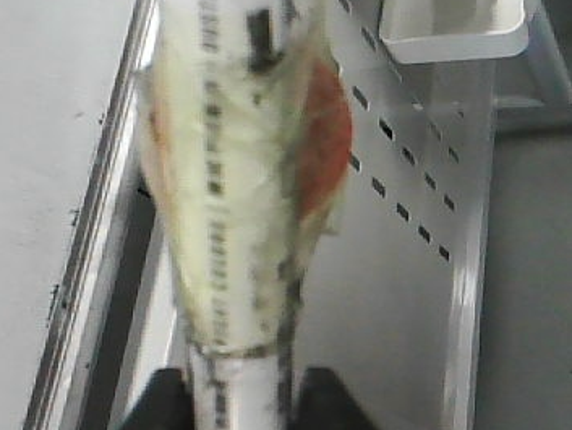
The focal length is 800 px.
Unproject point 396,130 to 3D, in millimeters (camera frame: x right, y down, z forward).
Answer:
(70, -54, 515)

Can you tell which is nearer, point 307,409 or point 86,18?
point 307,409

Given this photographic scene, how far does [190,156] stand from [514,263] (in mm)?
1000

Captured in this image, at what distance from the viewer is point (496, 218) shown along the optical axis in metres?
1.08

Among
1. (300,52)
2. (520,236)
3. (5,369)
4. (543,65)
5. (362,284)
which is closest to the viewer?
(300,52)

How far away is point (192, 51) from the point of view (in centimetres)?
8.7

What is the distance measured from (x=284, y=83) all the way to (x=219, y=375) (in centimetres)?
4.0

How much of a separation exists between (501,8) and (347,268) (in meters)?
0.18

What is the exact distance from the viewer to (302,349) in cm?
39.8

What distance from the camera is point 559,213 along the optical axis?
1.04 meters

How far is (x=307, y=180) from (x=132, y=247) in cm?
18.1

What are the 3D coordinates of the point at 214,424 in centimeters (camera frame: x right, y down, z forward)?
(-1.0, 2.8, 10.9)

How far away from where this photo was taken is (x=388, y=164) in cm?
50.3

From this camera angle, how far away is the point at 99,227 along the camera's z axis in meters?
0.26

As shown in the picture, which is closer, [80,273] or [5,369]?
[5,369]

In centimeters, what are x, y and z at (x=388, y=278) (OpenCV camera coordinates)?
(6.3, 3.9, 50.0)

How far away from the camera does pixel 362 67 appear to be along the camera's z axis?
1.544ft

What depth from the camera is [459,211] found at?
2.067ft

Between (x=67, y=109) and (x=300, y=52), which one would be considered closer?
(x=300, y=52)

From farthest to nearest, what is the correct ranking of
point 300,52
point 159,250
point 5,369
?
point 159,250 > point 5,369 > point 300,52

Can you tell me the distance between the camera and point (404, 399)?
521mm

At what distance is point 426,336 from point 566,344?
48.1cm

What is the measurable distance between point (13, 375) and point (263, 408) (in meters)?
0.14
